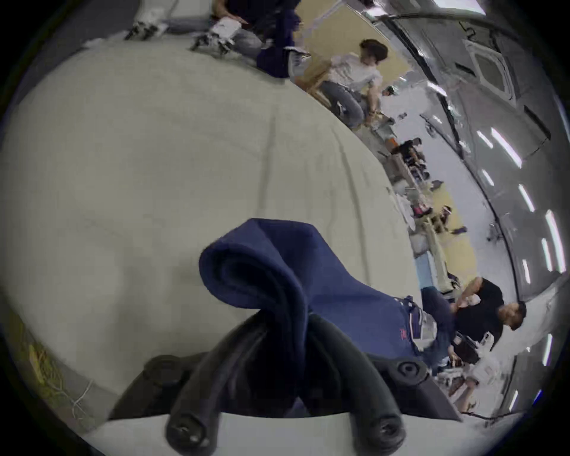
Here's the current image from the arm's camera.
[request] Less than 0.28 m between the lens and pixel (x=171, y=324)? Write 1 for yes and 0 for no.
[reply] 1
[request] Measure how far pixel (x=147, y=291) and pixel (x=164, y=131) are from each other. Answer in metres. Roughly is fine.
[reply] approx. 0.24 m
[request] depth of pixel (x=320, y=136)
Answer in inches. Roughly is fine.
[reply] approx. 21 in
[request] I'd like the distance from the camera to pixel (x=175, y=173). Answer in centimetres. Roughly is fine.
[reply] approx. 19 cm
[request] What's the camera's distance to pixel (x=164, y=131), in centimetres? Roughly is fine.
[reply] approx. 20 cm
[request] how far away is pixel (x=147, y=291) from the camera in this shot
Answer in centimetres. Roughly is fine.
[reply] approx. 13 cm
